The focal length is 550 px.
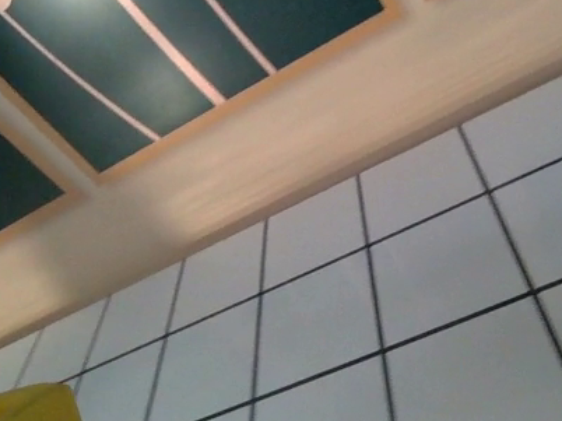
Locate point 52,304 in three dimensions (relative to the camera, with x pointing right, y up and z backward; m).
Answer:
(-0.257, -0.106, -0.653)

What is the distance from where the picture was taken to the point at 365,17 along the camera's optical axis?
17.55 inches

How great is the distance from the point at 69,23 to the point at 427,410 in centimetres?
39.6

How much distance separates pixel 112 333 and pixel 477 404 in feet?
1.234

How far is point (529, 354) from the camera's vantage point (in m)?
0.289

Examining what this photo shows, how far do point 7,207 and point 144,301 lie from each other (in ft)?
0.546

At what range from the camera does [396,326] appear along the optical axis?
1.167ft

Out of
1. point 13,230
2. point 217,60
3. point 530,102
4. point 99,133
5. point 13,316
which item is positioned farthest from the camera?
point 13,316

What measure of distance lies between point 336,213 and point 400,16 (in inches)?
6.82

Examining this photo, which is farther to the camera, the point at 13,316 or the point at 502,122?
the point at 13,316

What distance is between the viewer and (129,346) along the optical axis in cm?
51.9

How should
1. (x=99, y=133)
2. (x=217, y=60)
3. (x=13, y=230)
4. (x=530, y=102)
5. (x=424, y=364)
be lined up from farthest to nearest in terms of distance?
(x=13, y=230), (x=99, y=133), (x=217, y=60), (x=530, y=102), (x=424, y=364)

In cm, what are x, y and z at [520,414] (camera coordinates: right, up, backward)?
(12.2, -10.4, -26.9)

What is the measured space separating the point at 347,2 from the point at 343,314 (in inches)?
9.68

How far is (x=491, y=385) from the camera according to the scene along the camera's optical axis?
289 millimetres

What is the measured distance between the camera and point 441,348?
1.064 feet

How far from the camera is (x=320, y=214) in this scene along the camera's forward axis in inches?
19.37

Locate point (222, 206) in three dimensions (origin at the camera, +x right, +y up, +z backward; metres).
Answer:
(-0.057, 0.004, -0.563)

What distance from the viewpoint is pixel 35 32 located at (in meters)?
0.466

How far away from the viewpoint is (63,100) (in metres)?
0.502

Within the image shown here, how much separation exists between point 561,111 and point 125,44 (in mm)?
355

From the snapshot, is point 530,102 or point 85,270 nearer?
point 530,102

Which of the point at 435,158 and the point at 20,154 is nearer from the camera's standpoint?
the point at 435,158
